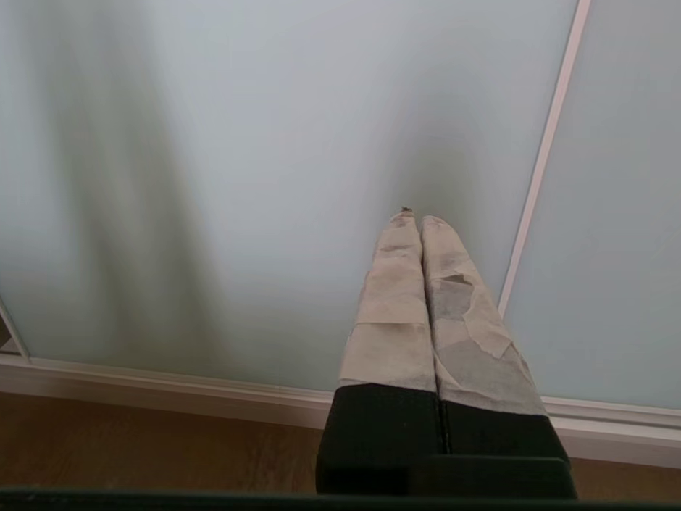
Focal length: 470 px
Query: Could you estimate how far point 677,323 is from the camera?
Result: about 66.3 cm
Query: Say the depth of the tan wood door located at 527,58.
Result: I can't spot any tan wood door.
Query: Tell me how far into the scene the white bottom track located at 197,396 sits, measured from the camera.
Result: about 88.8 cm
